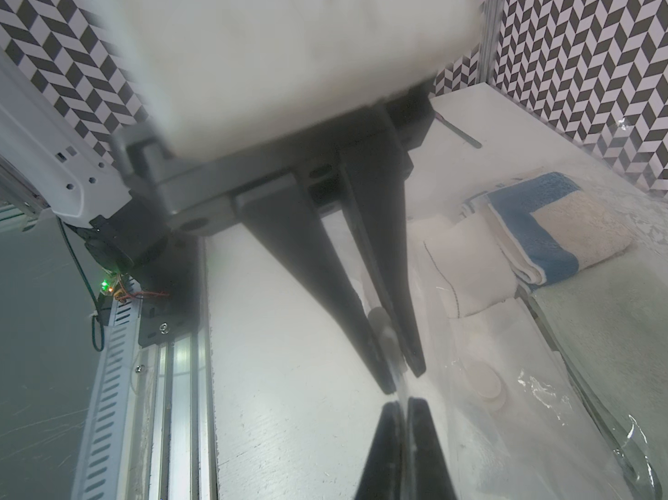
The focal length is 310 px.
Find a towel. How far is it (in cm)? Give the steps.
Pixel: (556, 231)
Endpoints: (523, 179), (584, 268)
Size in pixels = sqrt((584 - 523)**2 + (268 - 179)**2) = 108 px
Real size ~ 17.4 cm
Depth = focal length * real size / size in pixels = 310 * 17.4 / 108 = 49.9 cm
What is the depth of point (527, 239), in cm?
45.0
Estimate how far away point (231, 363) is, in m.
0.367
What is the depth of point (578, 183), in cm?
54.0
